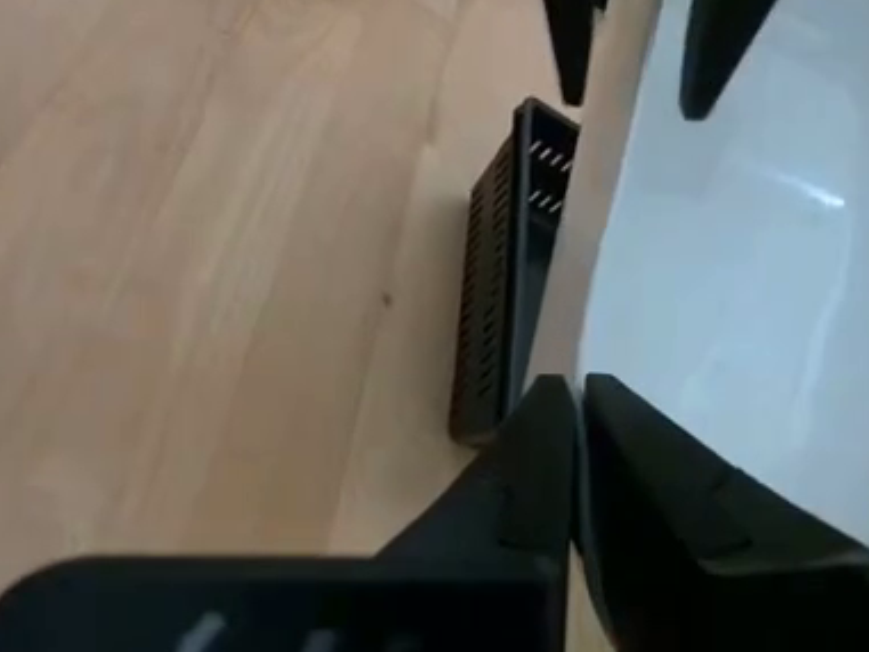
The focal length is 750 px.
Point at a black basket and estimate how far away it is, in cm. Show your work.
Location: (514, 208)
Edges: (464, 443), (538, 100)
Size in the image = sqrt((538 - 464)**2 + (443 - 100)**2) = 351 px
Physical size ~ 14.6 cm
Depth = focal length * physical size / size in the image = 750 * 14.6 / 351 = 31.2 cm
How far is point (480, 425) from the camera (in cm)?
26.6
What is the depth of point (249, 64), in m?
0.300
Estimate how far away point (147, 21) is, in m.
0.277
